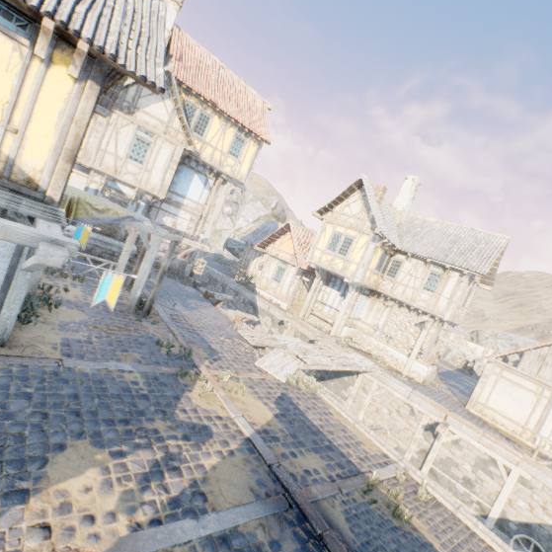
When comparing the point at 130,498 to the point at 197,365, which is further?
the point at 197,365

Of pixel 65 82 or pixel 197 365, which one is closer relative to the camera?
pixel 65 82

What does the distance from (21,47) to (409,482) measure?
11847 mm

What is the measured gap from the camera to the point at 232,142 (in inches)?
755

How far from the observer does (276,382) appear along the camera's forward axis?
10.1 metres

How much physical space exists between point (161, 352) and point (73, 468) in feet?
14.8

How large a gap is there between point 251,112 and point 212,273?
12769 mm

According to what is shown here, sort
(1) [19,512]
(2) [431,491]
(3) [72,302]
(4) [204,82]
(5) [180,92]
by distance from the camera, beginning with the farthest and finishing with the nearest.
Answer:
1. (4) [204,82]
2. (5) [180,92]
3. (3) [72,302]
4. (2) [431,491]
5. (1) [19,512]

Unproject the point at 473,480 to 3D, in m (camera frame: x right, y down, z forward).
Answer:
(8.48, 8.76, 13.58)

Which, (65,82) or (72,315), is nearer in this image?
(65,82)

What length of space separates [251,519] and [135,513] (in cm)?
168

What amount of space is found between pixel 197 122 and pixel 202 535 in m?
18.4

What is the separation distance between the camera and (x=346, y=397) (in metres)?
17.7

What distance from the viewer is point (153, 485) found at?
465cm

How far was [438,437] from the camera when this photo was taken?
1419 centimetres

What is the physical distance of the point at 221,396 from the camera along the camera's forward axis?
25.4 feet

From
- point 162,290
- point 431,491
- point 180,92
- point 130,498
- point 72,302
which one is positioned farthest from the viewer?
point 180,92

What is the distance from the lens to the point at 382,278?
68.6ft

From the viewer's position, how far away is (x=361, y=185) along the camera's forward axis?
19553 mm

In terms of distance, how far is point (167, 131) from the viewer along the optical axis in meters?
16.7

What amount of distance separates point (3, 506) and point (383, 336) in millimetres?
19994

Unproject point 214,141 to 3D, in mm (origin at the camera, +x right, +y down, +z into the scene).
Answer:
(-3606, -7924, 18564)

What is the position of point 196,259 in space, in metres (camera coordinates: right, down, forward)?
(-5.22, -1.12, 20.63)
